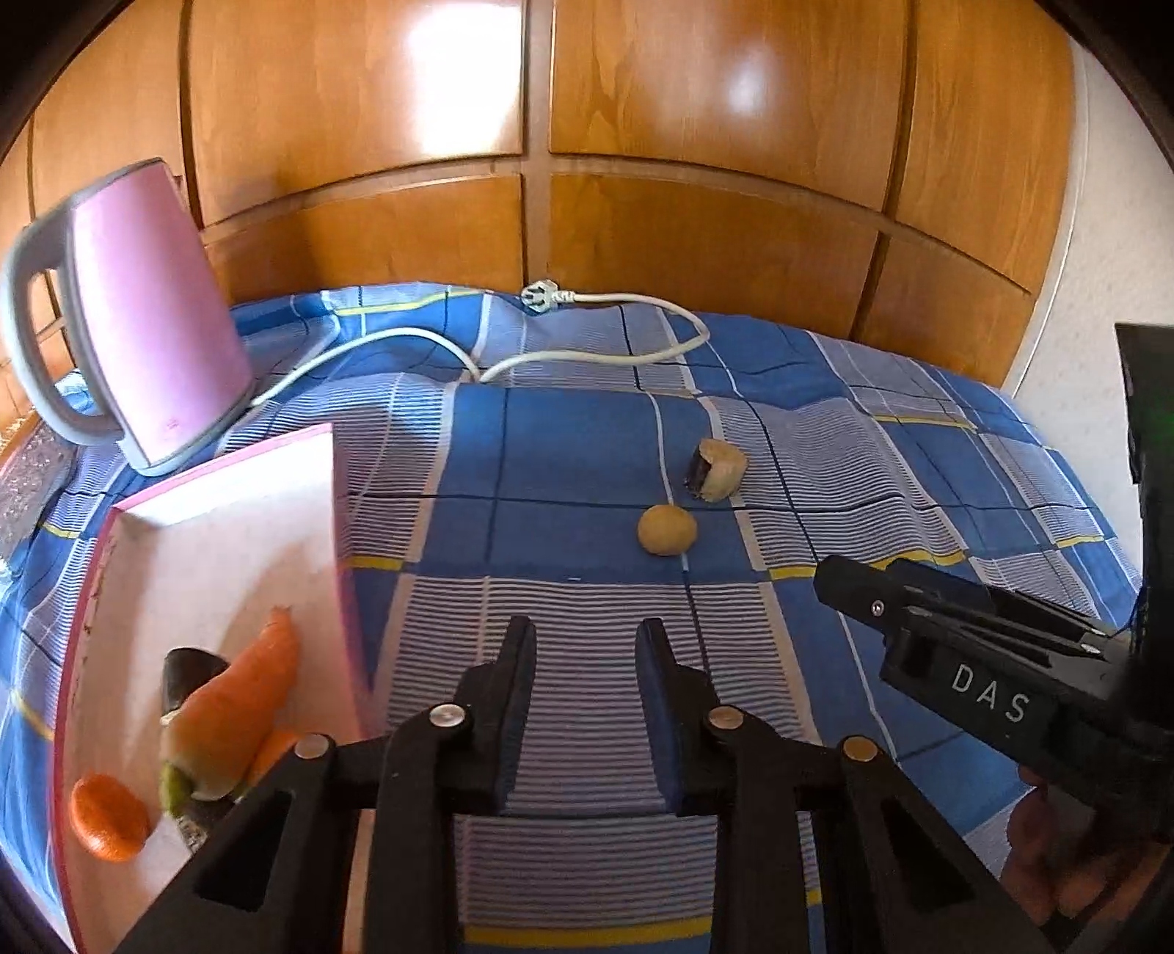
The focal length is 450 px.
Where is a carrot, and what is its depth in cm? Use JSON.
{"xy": [221, 723], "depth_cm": 9.4}
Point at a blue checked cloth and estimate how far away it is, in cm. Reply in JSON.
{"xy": [495, 501], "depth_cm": 23.9}
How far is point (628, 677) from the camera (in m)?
0.175
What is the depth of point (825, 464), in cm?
27.7
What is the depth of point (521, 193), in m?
0.343
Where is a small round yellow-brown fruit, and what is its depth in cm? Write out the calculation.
Pixel: (666, 531)
Endpoints: (637, 530), (697, 530)
Apparent size = 697 − 637 = 60 px
Physical size ≈ 3.0 cm
Depth = focal length × physical size ÷ apparent size = 450 × 3.0 ÷ 60 = 22.5 cm
